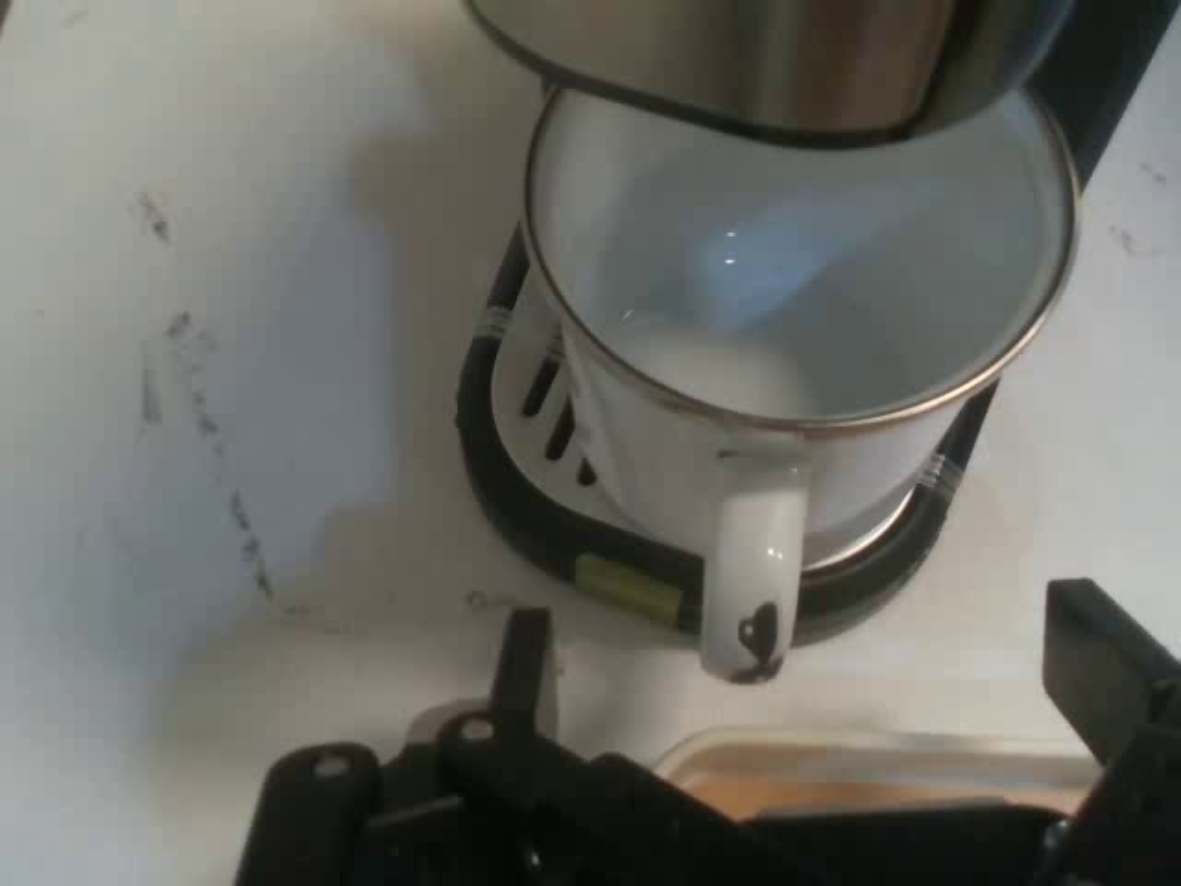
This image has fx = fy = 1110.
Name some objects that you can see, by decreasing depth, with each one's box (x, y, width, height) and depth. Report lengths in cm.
white enamel mug: [524, 90, 554, 591]; 24.8 cm
beige tray: [655, 729, 445, 91]; 23.2 cm

